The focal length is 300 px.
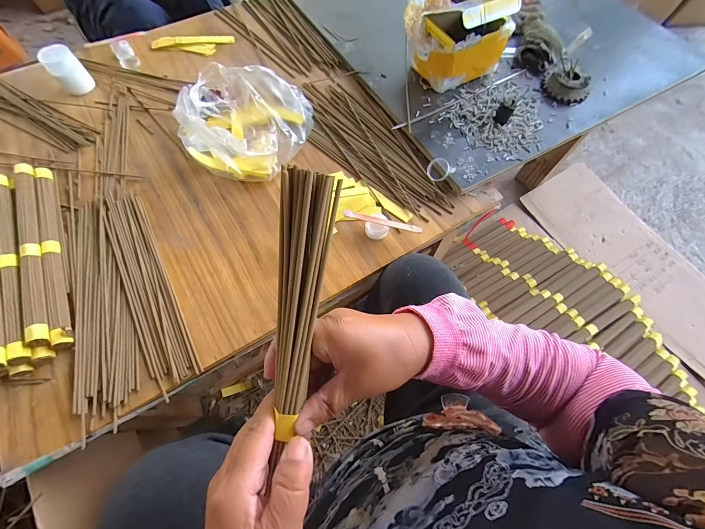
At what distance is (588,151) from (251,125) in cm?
123.2

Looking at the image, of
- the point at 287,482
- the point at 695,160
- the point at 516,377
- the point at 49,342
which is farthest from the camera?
the point at 695,160

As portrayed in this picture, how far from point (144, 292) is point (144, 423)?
0.907 feet

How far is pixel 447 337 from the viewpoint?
228 millimetres

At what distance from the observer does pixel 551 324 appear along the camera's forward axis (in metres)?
0.688

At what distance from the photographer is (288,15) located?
710 mm

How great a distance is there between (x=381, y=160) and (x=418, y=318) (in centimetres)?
37.9

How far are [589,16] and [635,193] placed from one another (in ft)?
2.062

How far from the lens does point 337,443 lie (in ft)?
2.428

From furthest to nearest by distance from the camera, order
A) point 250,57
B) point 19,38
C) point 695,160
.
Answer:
point 19,38
point 695,160
point 250,57

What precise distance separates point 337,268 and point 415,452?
26.5 centimetres

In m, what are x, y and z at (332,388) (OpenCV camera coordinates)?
(-0.014, 0.086, 0.212)

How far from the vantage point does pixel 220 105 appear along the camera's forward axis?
0.549 m

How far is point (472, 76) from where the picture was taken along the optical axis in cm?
60.1

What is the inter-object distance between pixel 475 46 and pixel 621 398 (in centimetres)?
57.1

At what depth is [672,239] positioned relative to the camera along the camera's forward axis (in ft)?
3.176

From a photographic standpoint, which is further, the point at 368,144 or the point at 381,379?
the point at 368,144

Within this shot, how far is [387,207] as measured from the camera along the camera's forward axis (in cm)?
51.6

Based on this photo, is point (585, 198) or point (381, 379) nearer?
point (381, 379)

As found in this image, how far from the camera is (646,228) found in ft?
3.231

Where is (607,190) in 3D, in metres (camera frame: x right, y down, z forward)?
(0.864, -0.251, 1.033)

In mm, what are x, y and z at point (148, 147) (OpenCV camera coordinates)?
(-372, -213, 556)

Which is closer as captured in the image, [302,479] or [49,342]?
[302,479]
